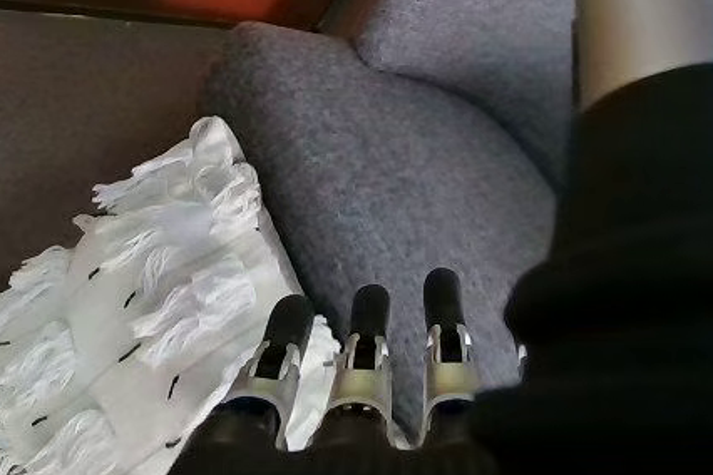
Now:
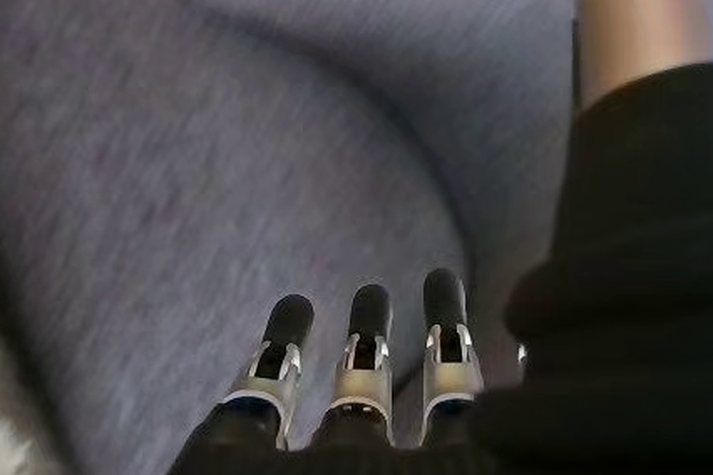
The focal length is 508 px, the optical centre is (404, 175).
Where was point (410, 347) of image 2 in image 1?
hidden
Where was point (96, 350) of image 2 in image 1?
[411, 340]
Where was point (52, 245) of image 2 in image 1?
[363, 271]
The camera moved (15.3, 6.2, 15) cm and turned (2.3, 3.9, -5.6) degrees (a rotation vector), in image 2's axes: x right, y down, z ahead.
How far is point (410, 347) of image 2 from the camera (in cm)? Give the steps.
Same point in image 1: hidden, so can't triangulate
Estimated depth: about 52.8 cm
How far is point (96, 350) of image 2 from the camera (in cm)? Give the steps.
Same point in image 1: (411, 340)
Lens distortion: small
With the camera's turn undone = (411, 340) rotated by (-2.3, -3.9, 5.6) degrees = (359, 361)
Parallax in x = 359 - 96 = 263 px
Pixels from centre = 359 - 404 = -45 px
Depth = (focal length * move right - pixels from centre * move ahead) / parallax = (508 * 15.3 - (-45) * 15) / 263 = (7772.4 - (-675)) / 263 = 8447.4 / 263 = 32.1 cm
